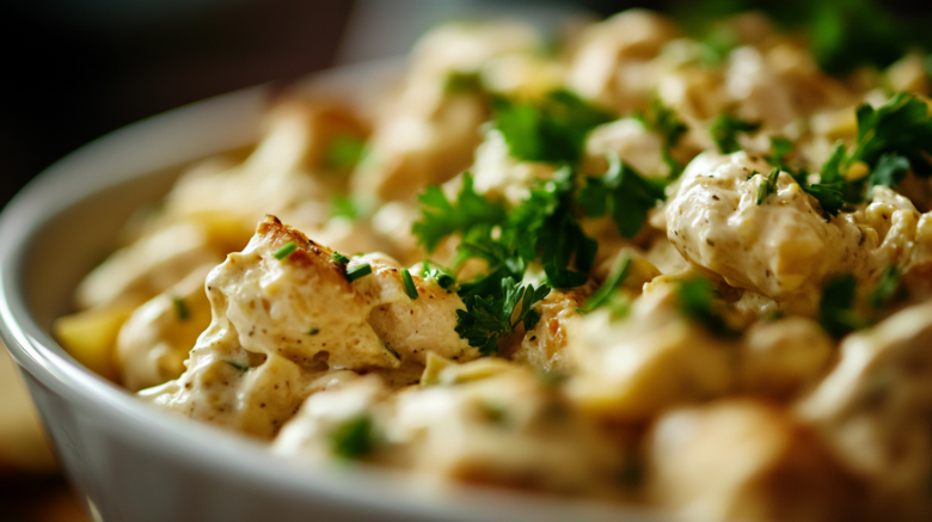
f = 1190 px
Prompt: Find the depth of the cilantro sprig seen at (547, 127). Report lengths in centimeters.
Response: 24.2 cm

